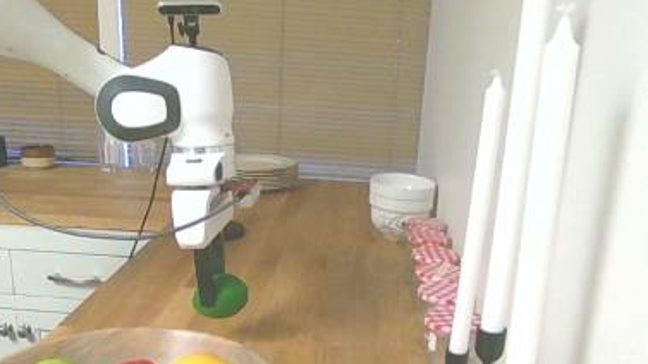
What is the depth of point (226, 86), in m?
0.88
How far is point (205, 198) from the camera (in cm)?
84.7
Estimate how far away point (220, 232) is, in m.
0.98
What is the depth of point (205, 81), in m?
0.86
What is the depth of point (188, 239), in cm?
85.4
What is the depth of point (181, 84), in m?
0.86
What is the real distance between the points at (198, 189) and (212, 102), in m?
0.12
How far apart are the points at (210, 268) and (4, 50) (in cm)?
38.9
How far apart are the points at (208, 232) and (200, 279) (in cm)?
8.3
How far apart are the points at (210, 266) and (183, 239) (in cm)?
8.2
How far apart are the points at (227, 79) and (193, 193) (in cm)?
16.2
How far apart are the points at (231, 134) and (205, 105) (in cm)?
5.8
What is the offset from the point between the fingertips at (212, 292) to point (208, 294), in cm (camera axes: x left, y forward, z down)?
0.0, -3.5, 0.1
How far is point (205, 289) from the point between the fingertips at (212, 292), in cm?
3.9
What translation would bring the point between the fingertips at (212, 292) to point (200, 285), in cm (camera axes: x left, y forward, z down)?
1.1, -4.0, -1.2
